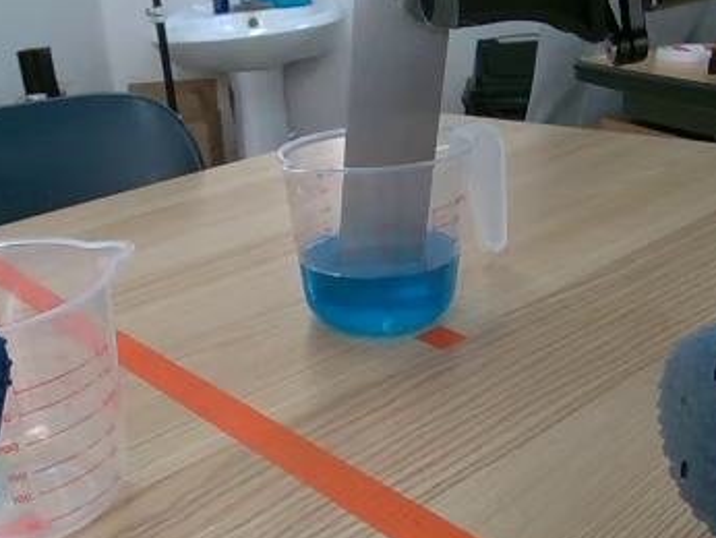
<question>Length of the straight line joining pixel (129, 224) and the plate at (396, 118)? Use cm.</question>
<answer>28.9cm.</answer>
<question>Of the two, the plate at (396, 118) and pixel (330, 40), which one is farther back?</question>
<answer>Pixel (330, 40).</answer>
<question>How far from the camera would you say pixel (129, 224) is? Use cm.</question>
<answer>60.7cm.</answer>
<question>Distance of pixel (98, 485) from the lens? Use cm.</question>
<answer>26.6cm.</answer>
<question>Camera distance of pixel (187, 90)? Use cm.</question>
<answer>264.5cm.</answer>
